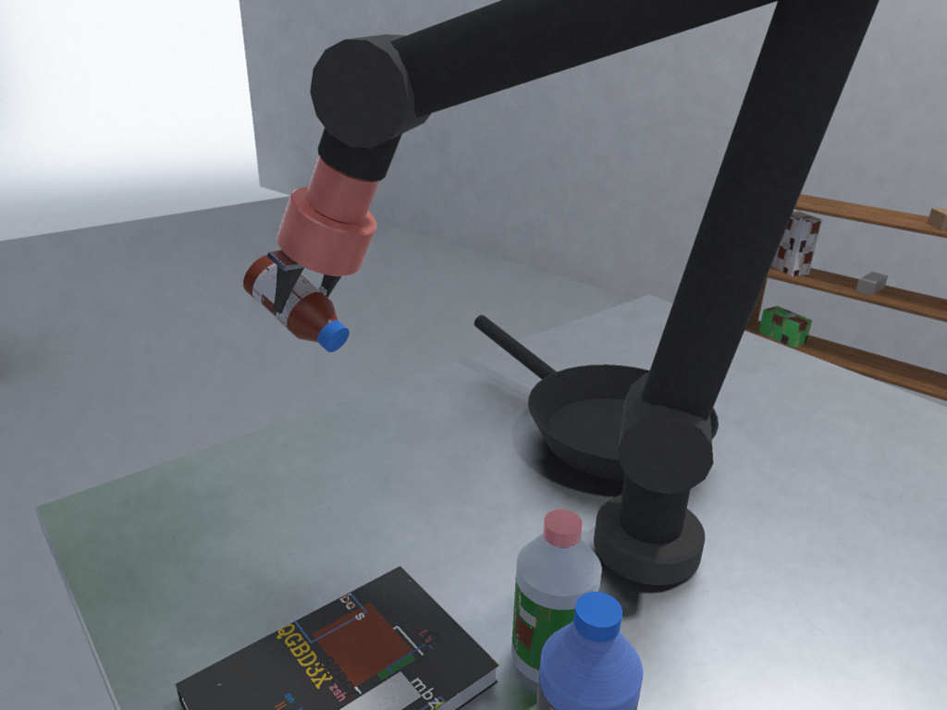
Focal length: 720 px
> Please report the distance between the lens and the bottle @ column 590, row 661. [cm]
45.7 cm.
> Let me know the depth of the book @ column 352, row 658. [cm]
59.6 cm.
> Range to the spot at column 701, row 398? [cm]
63.1 cm.
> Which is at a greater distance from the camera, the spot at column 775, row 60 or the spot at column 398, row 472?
The spot at column 398, row 472.
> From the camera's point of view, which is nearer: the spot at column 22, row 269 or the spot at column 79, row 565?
The spot at column 79, row 565.
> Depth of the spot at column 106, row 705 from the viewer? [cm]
150.1 cm.
